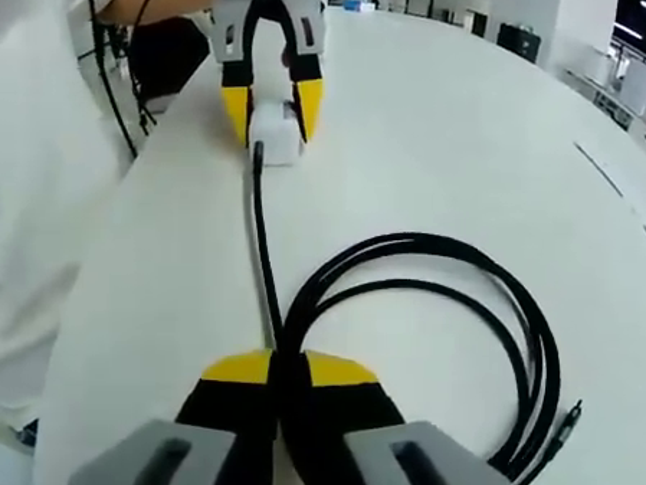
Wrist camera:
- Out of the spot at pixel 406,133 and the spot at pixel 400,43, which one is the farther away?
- The spot at pixel 400,43.
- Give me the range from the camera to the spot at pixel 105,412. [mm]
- About 92 mm.
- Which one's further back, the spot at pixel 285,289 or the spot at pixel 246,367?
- The spot at pixel 285,289.
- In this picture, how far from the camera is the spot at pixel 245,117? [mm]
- About 207 mm.
